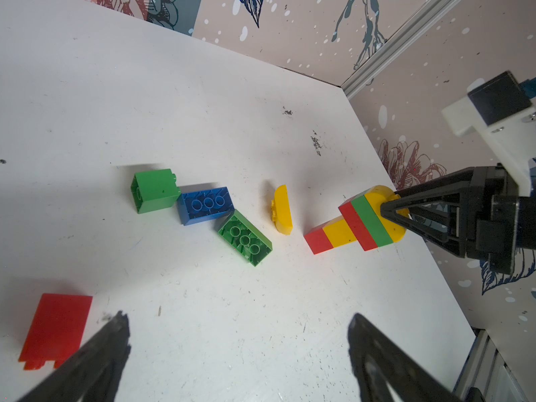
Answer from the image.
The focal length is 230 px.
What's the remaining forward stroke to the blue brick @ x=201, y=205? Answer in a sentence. Moving straight along its axis, the tool tip reaches the level of the blue brick @ x=201, y=205 after 169mm.
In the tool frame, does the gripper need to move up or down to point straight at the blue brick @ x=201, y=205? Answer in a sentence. In the end effector's frame, pointing straight at the blue brick @ x=201, y=205 requires the gripper to move down.
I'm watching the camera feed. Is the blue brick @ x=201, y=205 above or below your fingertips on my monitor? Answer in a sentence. In the shot, the blue brick @ x=201, y=205 is above the fingertips.
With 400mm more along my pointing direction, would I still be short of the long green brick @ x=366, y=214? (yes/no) No
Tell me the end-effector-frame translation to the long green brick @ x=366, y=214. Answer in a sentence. In the end effector's own frame, reaching the long green brick @ x=366, y=214 takes a move of 162mm right, 58mm down and 180mm forward.
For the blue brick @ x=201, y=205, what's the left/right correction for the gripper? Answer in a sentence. Taken left-right from the claw, the blue brick @ x=201, y=205 is located 41mm left.
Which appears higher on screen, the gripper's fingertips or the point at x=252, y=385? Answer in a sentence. The gripper's fingertips are higher in the photo.
